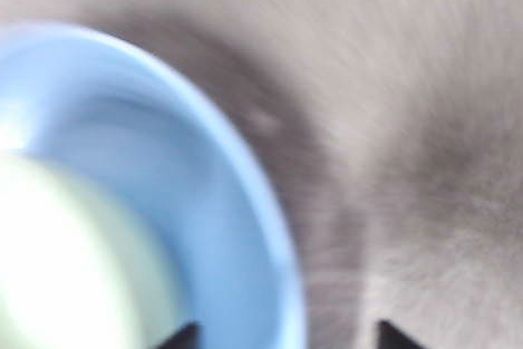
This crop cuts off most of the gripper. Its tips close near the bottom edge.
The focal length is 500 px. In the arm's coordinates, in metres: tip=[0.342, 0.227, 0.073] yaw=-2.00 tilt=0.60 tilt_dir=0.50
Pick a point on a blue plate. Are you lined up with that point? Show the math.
Blue plate: at (71, 96)
Spot straight below the gripper: (351, 308)
Gap right in the image ~ -0.109 m
Gap up in the image ~ 0.072 m
Image right, in the arm's axes = (cos(yaw), sin(yaw)) = (cos(-2.00), sin(-2.00)) = (-0.416, -0.909)
Image up, in the arm's axes = (-sin(yaw), cos(yaw)) = (0.909, -0.416)
Move = gap right * image right + gap up * image up = -0.109 * (-0.416, -0.909) + 0.072 * (0.909, -0.416) = (0.111, 0.069) m
Target = tip + move = (0.342, 0.227) + (0.111, 0.069) = (0.453, 0.296) m
Distance to move = sqrt(0.111**2 + 0.069**2) = 0.131 m
Lined up (within 0.02 m)? 0.131 >= 0.02, so no
